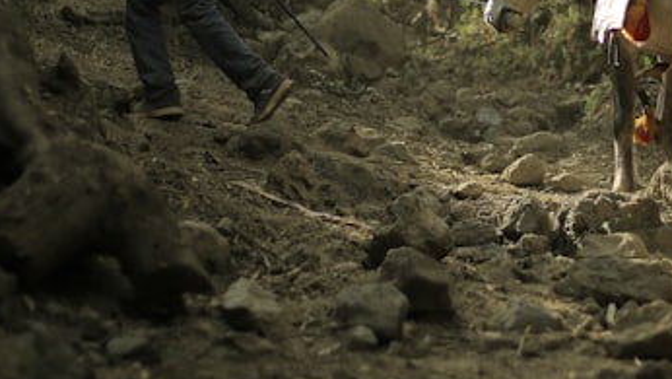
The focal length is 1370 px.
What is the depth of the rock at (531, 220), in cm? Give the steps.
Endpoints: (501, 222), (554, 222)
True size ≈ 26.7 cm
Size in pixels = 554 − 501 = 53 px
Depth = focal length × true size ÷ size in pixels = 1370 × 26.7 ÷ 53 = 690.2 cm
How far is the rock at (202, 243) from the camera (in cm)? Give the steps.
Endpoints: (189, 219), (224, 273)
True size ≈ 26.0 cm
Size in pixels = √((224 − 189)² + (273 − 219)²) = 64 px
Depth = focal length × true size ÷ size in pixels = 1370 × 26.0 ÷ 64 = 556.6 cm
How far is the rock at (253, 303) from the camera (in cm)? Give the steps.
Endpoints: (218, 310), (281, 310)
True size ≈ 22.6 cm
Size in pixels = 281 − 218 = 63 px
Depth = focal length × true size ÷ size in pixels = 1370 × 22.6 ÷ 63 = 491.5 cm
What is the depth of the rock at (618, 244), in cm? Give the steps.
Endpoints: (578, 248), (647, 248)
True size ≈ 33.3 cm
Size in pixels = 647 − 578 = 69 px
Depth = focal length × true size ÷ size in pixels = 1370 × 33.3 ÷ 69 = 661.2 cm
